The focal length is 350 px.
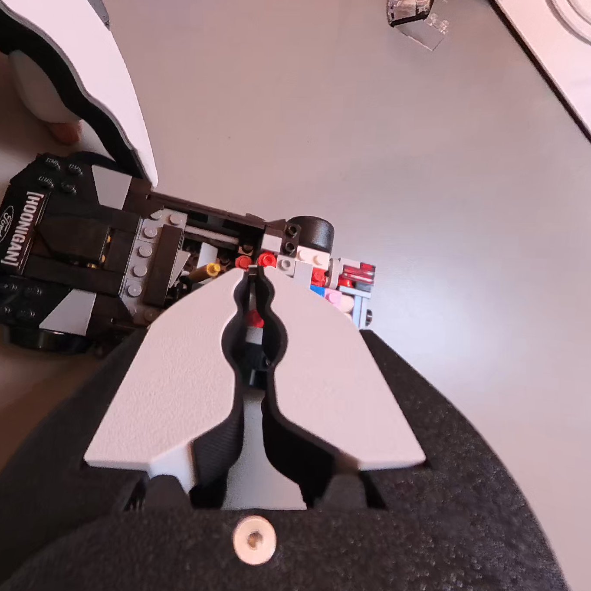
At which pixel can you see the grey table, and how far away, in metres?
(334, 104), 0.205 metres

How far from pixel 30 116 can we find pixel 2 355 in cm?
10.9

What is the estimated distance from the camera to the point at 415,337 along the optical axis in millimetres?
192

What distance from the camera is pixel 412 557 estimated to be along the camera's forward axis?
1.97 inches

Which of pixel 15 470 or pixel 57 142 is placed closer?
pixel 15 470

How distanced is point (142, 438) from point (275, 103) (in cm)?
18.6

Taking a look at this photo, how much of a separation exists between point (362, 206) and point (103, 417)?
0.549ft

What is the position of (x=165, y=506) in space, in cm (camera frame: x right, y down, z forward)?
(-2.1, 3.4, 5.5)

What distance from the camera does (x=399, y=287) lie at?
195 mm

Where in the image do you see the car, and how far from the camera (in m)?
(91, 239), 0.116 m

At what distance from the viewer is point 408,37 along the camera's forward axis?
0.23 meters

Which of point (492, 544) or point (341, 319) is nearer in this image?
point (492, 544)

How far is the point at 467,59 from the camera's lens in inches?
9.75

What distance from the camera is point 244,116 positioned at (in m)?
0.18

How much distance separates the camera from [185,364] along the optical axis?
0.268 ft

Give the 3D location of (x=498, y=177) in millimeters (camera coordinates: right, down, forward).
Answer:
(124, -74, 235)

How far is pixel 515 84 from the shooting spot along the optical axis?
10.13 inches

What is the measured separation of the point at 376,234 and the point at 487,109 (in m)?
0.13
